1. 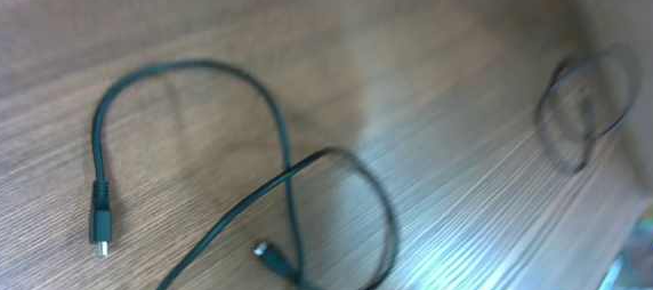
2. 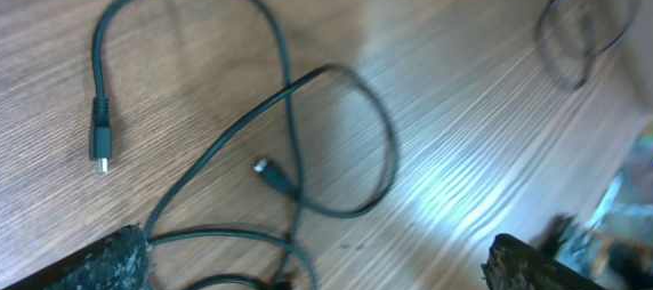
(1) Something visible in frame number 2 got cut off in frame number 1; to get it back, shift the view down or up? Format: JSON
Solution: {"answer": "down"}
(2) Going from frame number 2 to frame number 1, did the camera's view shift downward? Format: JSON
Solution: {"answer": "no"}
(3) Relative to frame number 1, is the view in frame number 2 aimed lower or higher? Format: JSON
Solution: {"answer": "lower"}
